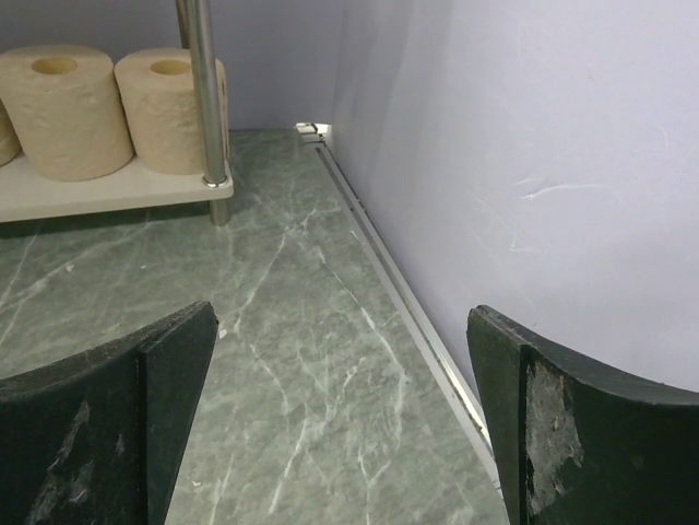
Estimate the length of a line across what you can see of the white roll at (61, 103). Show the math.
True span ≈ 14.4 cm
Opposite edges: (48, 46), (79, 179)
Apparent span = √((79 − 48)² + (179 − 46)²) = 137 px
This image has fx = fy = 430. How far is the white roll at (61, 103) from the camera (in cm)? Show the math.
Distance from the camera = focal length × true span / apparent span = 430 × 14.4 / 137 = 45.2 cm
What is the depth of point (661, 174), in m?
0.265
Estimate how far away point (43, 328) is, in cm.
42.0
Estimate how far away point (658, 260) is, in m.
0.275
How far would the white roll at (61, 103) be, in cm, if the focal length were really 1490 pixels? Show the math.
Distance from the camera = focal length × true span / apparent span = 1490 × 14.4 / 137 = 156.6 cm
